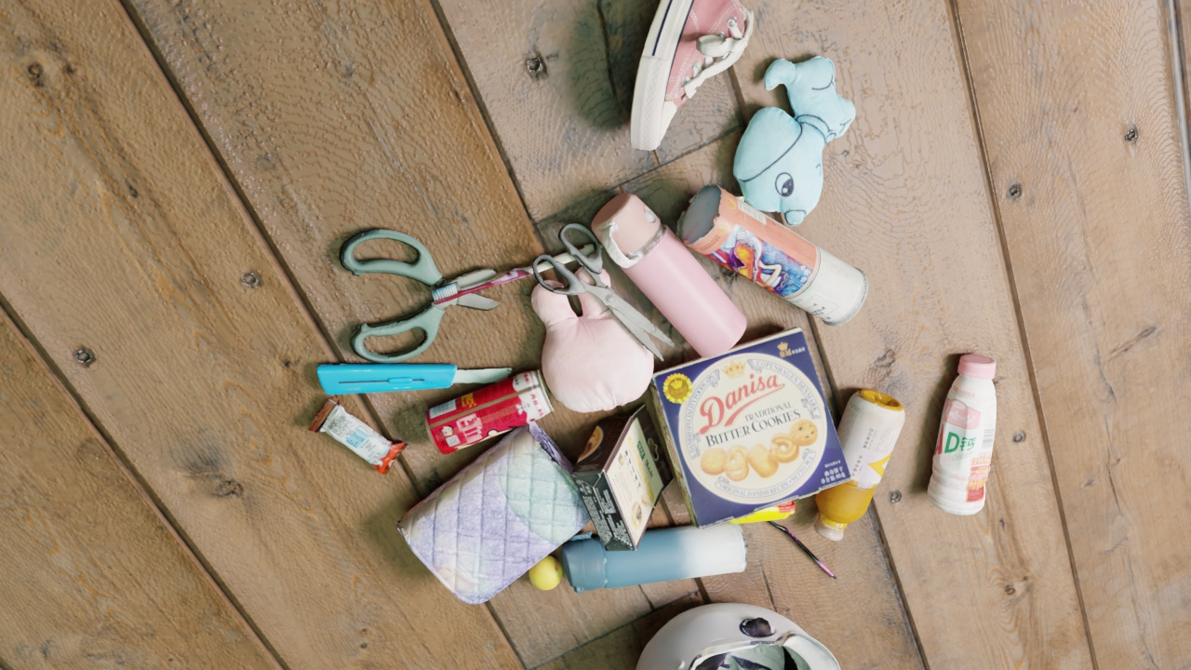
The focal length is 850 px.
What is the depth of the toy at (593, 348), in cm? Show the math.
Opposite edges: (533, 288), (640, 397)
Actual size across the view ≈ 16.6 cm
Size in the image = √((640 - 533)² + (397 - 288)²) = 153 px
Distance from the camera = focal length · actual size / size in the image = 850 · 16.6 / 153 = 92.2 cm
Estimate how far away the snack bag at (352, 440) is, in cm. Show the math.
Opposite edges: (318, 412), (395, 459)
Actual size across the view ≈ 9.8 cm
Size in the image = √((395 - 318)² + (459 - 412)²) = 90 px
Distance from the camera = focal length · actual size / size in the image = 850 · 9.8 / 90 = 92.6 cm
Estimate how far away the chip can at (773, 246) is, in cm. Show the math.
Opposite edges: (687, 206), (864, 303)
Actual size across the view ≈ 21.3 cm
Size in the image = √((864 - 687)² + (303 - 206)²) = 202 px
Distance from the camera = focal length · actual size / size in the image = 850 · 21.3 / 202 = 89.6 cm
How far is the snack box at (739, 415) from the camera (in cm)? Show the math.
Opposite edges: (669, 454), (828, 403)
Actual size across the view ≈ 18.8 cm
Size in the image = √((828 - 669)² + (454 - 403)²) = 167 px
Distance from the camera = focal length · actual size / size in the image = 850 · 18.8 / 167 = 95.7 cm
